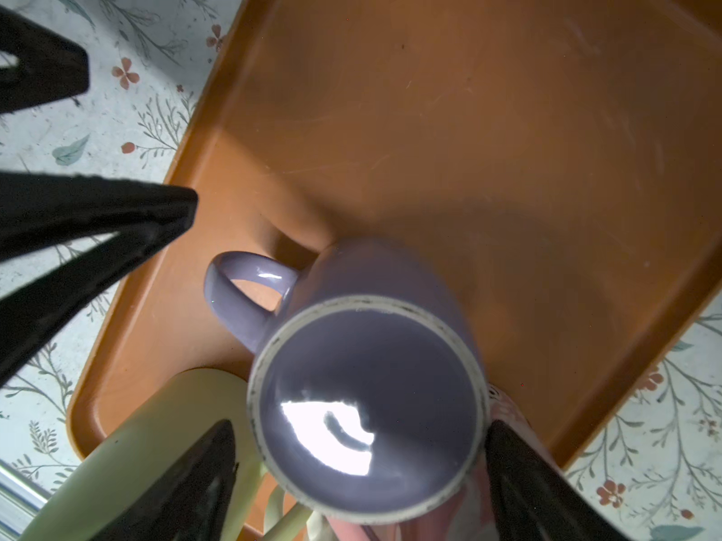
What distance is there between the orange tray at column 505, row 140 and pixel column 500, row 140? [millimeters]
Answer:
2mm
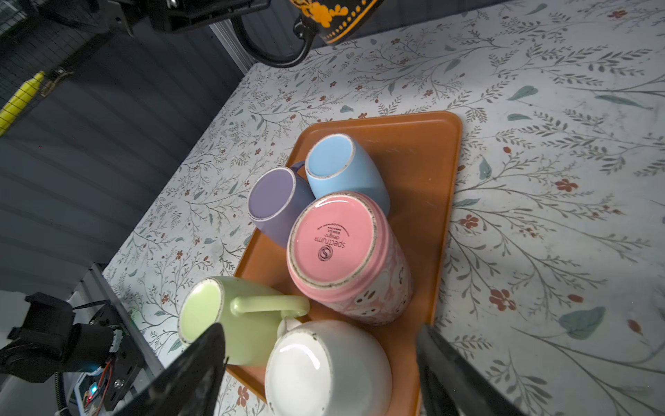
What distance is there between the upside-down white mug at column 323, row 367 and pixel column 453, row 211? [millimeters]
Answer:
208mm
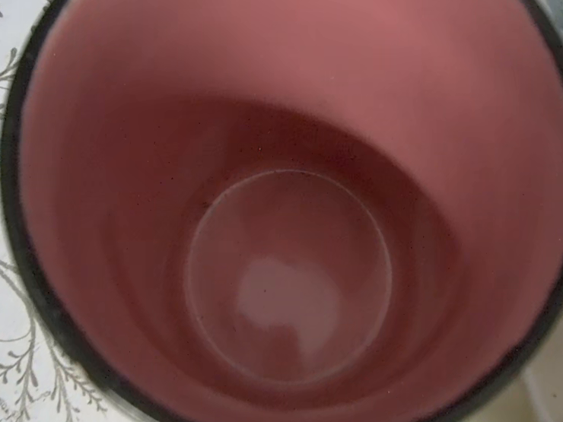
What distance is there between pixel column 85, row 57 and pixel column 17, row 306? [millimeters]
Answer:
149mm
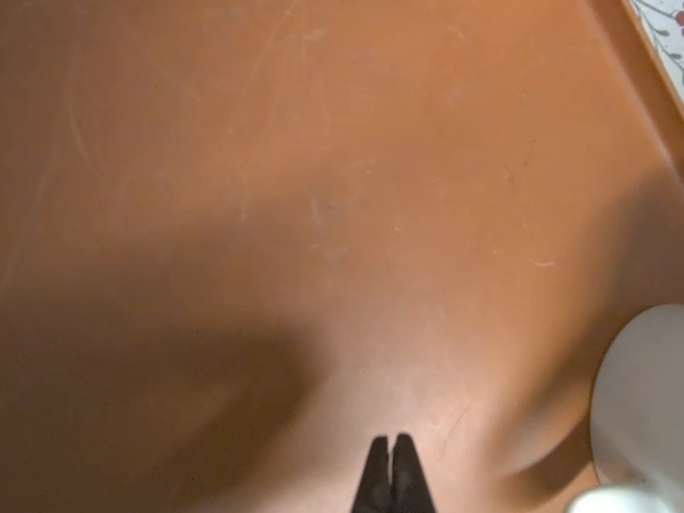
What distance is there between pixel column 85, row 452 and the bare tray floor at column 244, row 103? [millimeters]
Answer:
96mm
